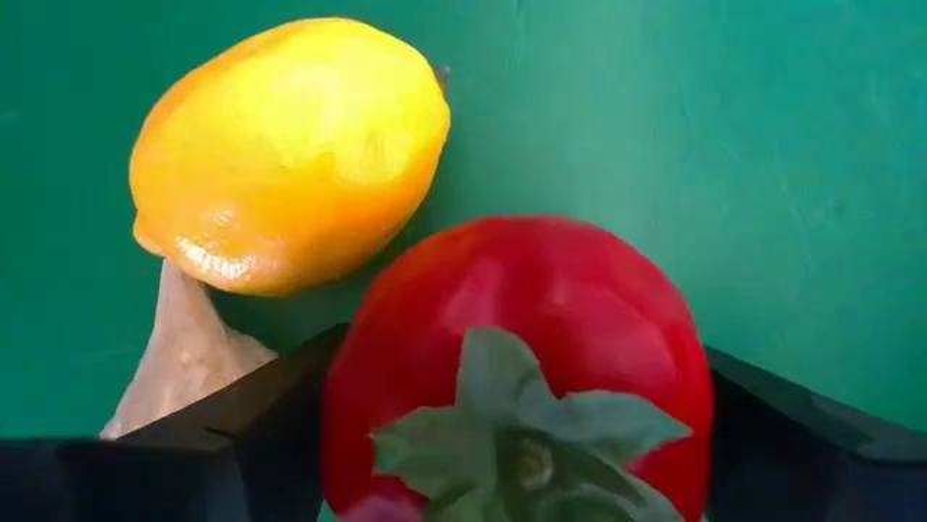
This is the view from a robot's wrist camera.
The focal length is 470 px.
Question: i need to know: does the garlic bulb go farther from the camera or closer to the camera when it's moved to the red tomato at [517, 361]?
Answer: closer

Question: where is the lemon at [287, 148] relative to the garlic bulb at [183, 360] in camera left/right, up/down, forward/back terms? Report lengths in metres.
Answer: right by 0.029, up by 0.042, back by 0.017

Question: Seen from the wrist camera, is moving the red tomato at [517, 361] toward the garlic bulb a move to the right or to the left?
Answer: left

